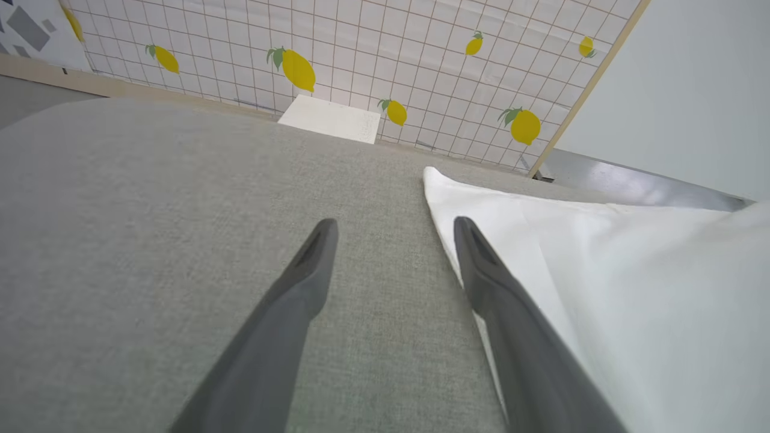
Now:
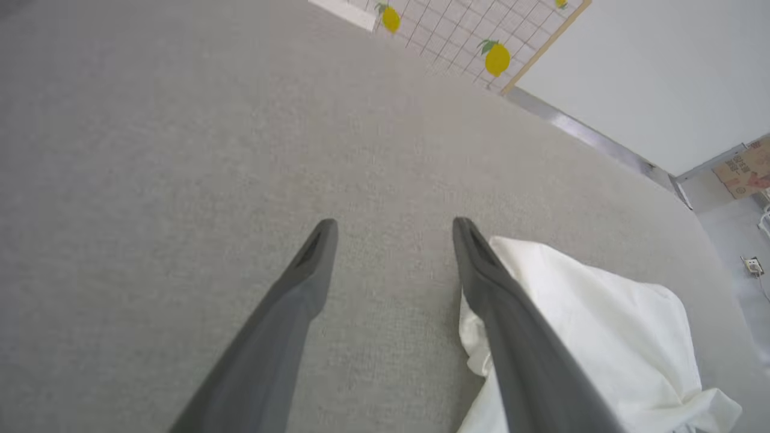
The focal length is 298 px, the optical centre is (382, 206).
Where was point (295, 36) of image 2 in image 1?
[217, 185]
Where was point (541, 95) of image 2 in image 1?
[586, 151]
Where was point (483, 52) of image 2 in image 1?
[507, 122]
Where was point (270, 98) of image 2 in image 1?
[128, 328]
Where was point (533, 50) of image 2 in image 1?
[566, 108]
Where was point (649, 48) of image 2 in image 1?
[704, 74]
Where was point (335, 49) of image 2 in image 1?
[283, 189]
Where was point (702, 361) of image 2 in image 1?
out of view
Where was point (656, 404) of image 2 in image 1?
out of view
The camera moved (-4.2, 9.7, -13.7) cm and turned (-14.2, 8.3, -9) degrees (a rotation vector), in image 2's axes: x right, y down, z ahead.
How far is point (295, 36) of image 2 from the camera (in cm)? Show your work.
Match in image 1: (217, 185)
Lens distortion: small
Corrected for the turn = (217, 185) rotated by (14.2, -8.3, 9) degrees = (154, 67)
Shift in x = 154 − 295 = -141 px
Pixels from centre = 154 − 382 = -228 px
Depth = (focal length × move right − pixels from centre × move ahead) ÷ shift = (298 × (-4.2) − (-228) × (-13.7)) ÷ (-141) = (-1251.6 − 3123.6) ÷ (-141) = -4375.2 ÷ (-141) = 31.0 cm
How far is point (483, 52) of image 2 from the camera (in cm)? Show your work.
Match in image 1: (507, 122)
Lens distortion: small
Corrected for the turn = (507, 122) rotated by (14.2, -8.3, 9) degrees = (486, 61)
Shift in y = 61 − 52 = 9 px, too small to triangulate
Depth by eye ≈ 84.8 cm
